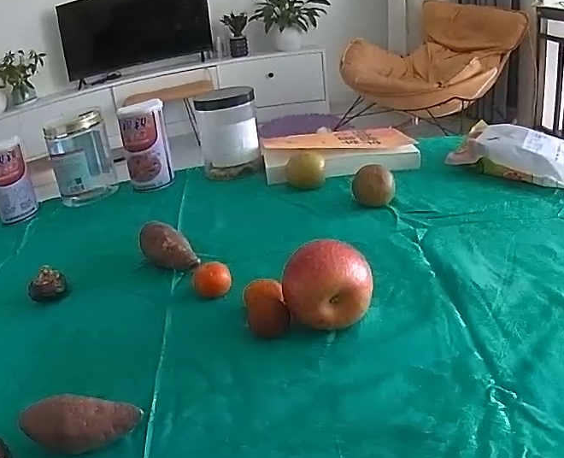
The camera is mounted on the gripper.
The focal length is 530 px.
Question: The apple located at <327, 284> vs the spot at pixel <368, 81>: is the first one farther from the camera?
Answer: no

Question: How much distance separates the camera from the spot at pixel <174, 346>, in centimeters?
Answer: 40.1 centimeters

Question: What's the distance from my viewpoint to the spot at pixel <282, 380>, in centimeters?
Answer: 34.9 centimeters

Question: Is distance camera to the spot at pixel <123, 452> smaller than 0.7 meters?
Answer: yes

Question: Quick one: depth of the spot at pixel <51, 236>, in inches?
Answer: 25.3 inches

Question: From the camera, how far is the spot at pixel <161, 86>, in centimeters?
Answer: 288.0 centimeters

